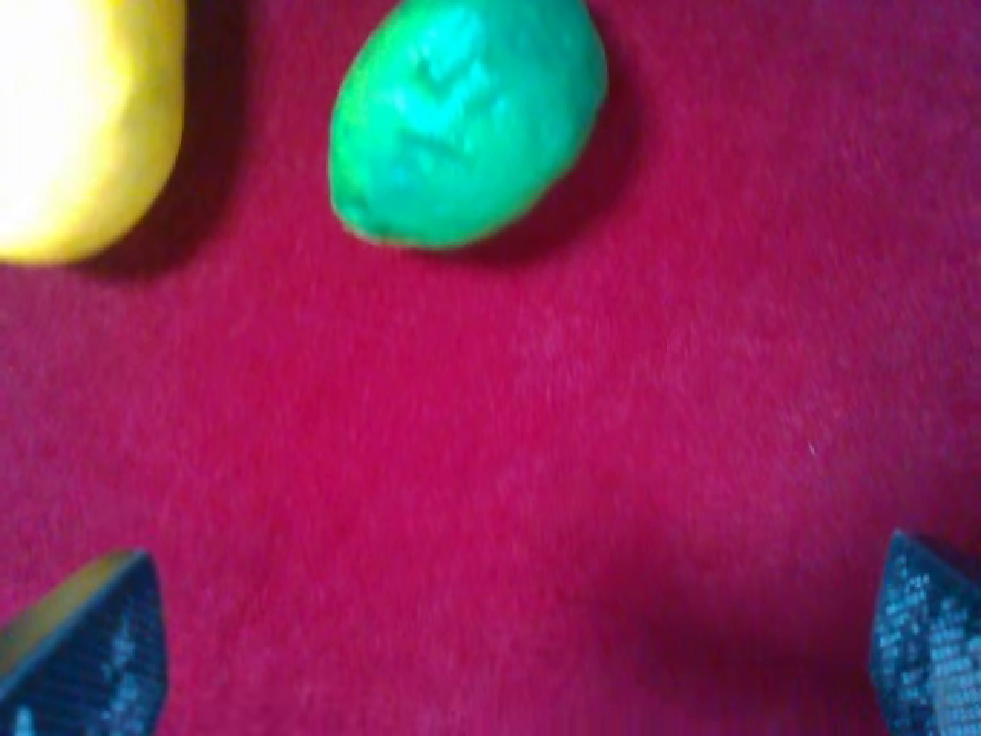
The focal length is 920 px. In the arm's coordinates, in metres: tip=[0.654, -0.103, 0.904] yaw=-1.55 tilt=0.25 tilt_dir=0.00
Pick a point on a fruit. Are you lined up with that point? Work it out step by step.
Fruit: at (89, 68)
Where the gripper would land: (498, 392)
Offset right in the picture ≈ -0.101 m
Offset up in the picture ≈ 0.091 m
Picture right, in the arm's axes = (cos(yaw), sin(yaw)) = (cos(-1.55), sin(-1.55)) = (0.021, -1.000)
Picture up, in the arm's axes = (-sin(yaw), cos(yaw)) = (1.000, 0.021)
Move = offset right × picture right + offset up × picture up = -0.101 × (0.021, -1.000) + 0.091 × (1.000, 0.021) = (0.089, 0.103) m
Target = tip + move = (0.654, -0.103) + (0.089, 0.103) = (0.743, 0.000) m
Distance to move = √(0.089² + 0.103²) = 0.136 m
Lined up (within 0.02 m)? 0.136 ≥ 0.02, so no
